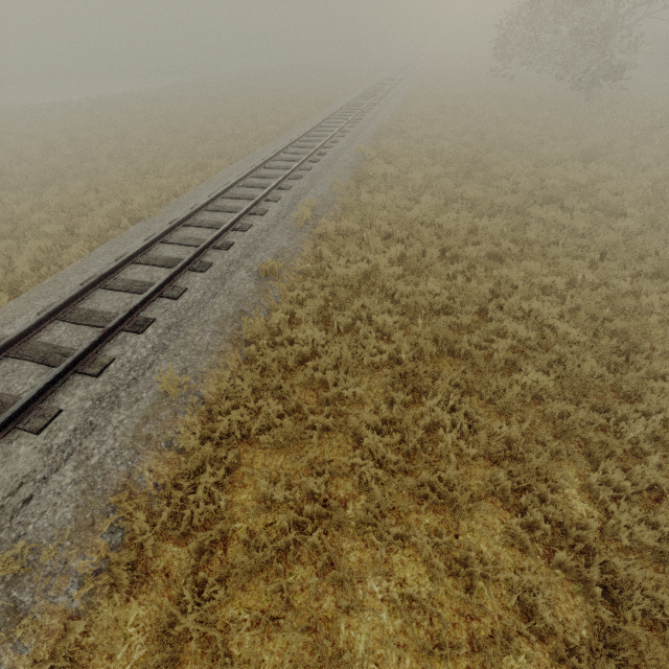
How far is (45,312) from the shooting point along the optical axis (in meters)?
6.46

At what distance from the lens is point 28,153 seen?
17578mm

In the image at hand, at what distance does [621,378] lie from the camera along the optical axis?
5906 millimetres

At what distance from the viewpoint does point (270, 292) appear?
7551mm

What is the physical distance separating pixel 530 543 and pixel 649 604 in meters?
1.06

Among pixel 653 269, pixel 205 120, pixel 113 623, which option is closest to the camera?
pixel 113 623

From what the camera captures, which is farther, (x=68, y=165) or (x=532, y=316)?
(x=68, y=165)

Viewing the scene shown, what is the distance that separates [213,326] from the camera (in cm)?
656

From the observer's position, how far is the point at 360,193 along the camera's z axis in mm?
12578

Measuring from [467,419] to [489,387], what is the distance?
654 mm

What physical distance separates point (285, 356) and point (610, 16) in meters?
31.5

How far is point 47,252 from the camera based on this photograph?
9.84 m

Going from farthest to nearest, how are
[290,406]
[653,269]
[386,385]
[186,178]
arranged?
[186,178]
[653,269]
[386,385]
[290,406]

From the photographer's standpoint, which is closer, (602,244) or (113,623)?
(113,623)

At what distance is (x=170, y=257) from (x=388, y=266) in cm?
542

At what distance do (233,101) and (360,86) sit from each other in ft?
44.7

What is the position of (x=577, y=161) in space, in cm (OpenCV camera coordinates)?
(946, -674, 1302)

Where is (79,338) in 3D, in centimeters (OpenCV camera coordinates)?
(-472, 7, 620)

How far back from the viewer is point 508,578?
387 cm

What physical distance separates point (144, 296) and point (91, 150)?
57.3 ft

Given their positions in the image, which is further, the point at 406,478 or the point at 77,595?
the point at 406,478
